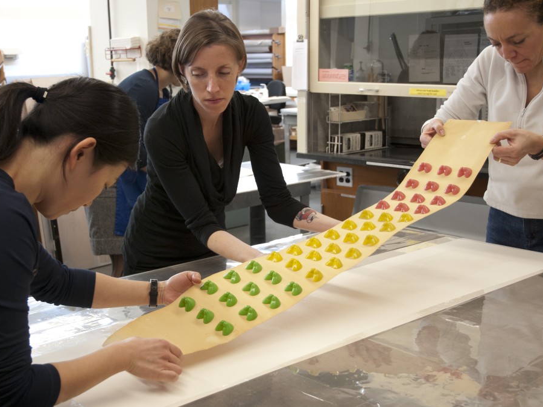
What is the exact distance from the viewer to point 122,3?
4137mm

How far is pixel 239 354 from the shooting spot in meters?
1.06

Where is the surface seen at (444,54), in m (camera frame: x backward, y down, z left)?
(-2.80, -0.67, -0.77)

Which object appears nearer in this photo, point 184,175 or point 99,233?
point 184,175

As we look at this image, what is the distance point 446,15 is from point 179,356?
2213 millimetres

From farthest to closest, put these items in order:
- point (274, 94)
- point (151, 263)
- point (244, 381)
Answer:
1. point (274, 94)
2. point (151, 263)
3. point (244, 381)

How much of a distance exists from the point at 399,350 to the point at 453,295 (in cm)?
33

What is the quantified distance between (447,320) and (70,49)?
748 centimetres

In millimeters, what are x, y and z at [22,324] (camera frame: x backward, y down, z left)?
(-777, 154, 317)

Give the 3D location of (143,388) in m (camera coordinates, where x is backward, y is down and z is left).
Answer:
(-0.94, 0.28, 0.19)

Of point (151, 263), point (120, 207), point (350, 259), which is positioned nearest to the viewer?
point (350, 259)

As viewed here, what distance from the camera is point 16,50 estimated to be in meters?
7.20

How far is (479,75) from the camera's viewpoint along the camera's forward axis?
1.76 metres

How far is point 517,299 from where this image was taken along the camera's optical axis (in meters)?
1.33

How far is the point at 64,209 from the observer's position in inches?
35.9

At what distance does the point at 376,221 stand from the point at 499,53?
1.81 feet

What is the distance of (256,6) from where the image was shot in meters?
9.57

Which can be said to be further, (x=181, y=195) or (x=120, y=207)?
(x=120, y=207)

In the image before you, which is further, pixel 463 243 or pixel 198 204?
pixel 463 243

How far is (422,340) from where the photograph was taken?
3.67 feet

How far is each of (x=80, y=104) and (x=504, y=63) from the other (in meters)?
1.25

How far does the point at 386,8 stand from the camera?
9.28 feet

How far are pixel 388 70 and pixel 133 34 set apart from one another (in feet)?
6.35
